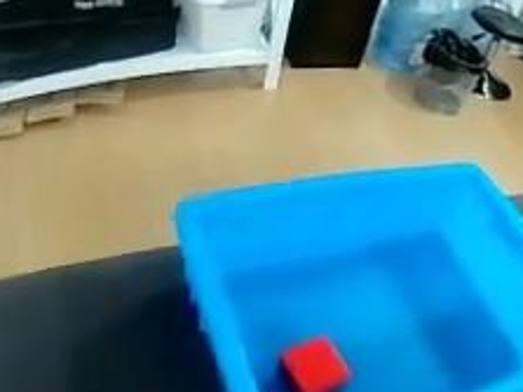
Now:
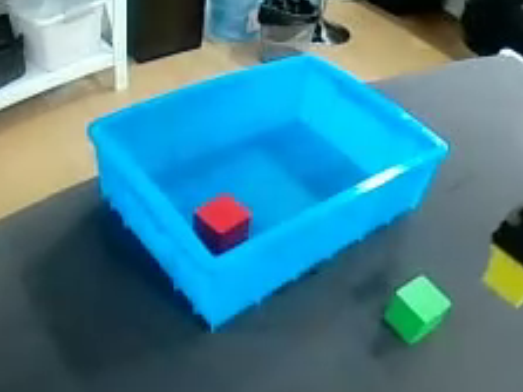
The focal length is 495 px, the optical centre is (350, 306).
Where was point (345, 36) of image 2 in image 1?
[506, 94]
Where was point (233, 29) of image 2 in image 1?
[395, 58]
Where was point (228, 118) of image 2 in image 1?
[357, 221]
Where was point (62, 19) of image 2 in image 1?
[223, 4]
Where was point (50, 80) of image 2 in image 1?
[199, 61]
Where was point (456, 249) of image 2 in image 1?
out of view
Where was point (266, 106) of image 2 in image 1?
[406, 214]
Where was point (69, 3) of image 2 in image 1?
out of view
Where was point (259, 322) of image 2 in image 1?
out of view
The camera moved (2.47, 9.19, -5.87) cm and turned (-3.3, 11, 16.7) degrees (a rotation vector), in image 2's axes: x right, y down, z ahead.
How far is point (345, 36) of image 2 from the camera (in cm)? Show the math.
In image 1: (506, 94)
Lens distortion: too large to triangulate
Estimated depth: about 217.3 cm
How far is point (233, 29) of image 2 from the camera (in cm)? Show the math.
In image 1: (395, 58)
Lens distortion: too large to triangulate
Estimated depth: about 189.2 cm
